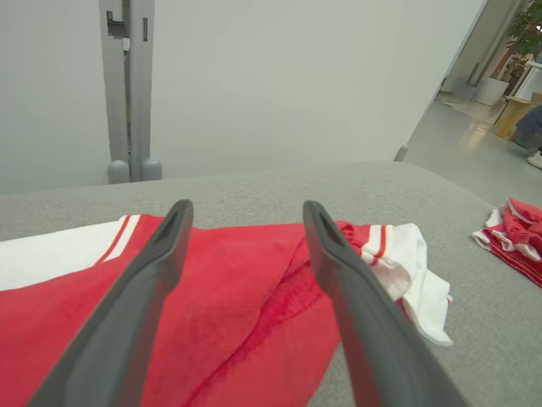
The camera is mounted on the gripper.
Operator: How far apart are the spot at 134,123 and the spot at 358,348 in real space, point to point? [cm] No need to be exact.
Robot: 54 centimetres
Operator: Looking at this photo, what's the depth of the spot at 260,149? [cm] No need to be exact.
Robot: 70 centimetres
Operator: I want to know how far the spot at 264,347 is from the camera. [cm] No need to be exact.
Robot: 14 centimetres
Operator: please estimate depth for the spot at 464,242
[cm] No need to be exact.
Robot: 37 centimetres
